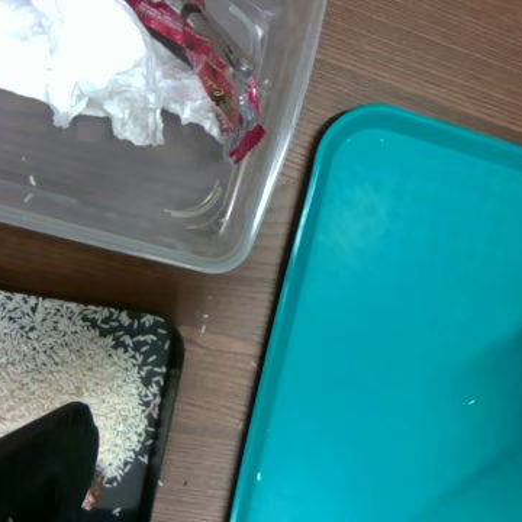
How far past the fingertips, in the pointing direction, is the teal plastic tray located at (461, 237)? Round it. 28 cm.
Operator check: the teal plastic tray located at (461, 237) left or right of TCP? Right.
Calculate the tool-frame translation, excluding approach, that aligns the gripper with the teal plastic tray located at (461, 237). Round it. Right 11 cm / down 8 cm.
